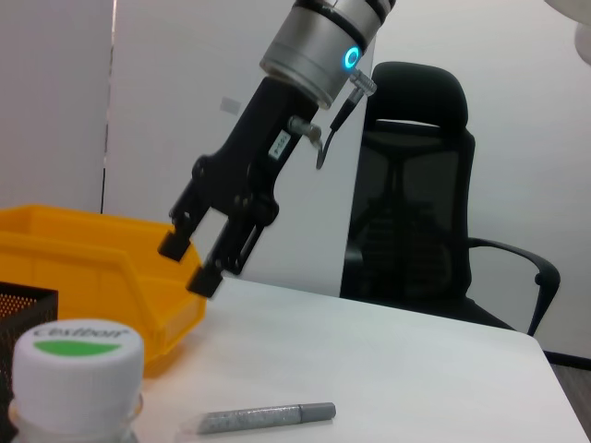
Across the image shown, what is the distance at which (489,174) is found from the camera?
230.3cm

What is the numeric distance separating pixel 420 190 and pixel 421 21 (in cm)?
80.0

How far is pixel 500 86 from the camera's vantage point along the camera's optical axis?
2.24 metres

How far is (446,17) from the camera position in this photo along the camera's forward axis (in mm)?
2224

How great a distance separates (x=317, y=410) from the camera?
18.19 inches

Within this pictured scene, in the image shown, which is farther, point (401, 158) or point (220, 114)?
point (401, 158)

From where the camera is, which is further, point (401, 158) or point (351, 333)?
point (401, 158)

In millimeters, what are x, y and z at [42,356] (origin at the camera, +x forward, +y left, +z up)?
(134, 58, -32)

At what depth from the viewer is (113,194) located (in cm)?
88.9

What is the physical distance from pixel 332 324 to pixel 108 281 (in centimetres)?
31.7

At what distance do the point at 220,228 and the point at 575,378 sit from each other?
7.448 ft

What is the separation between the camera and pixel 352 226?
73.89 inches

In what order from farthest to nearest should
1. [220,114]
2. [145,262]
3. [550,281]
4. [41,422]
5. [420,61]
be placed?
1. [420,61]
2. [550,281]
3. [220,114]
4. [145,262]
5. [41,422]

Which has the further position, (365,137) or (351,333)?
(365,137)

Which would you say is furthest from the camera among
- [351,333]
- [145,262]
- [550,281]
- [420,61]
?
[420,61]

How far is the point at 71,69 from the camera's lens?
759mm

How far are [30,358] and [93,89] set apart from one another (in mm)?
756

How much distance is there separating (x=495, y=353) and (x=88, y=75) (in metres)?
0.66

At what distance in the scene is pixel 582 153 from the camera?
2.26 meters

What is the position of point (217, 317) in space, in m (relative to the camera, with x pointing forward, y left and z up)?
(0.684, 0.087, -0.114)

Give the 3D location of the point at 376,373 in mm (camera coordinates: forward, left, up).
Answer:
(575, -89, -153)

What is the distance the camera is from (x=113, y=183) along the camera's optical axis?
2.906 feet

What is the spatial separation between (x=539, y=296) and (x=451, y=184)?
447 millimetres
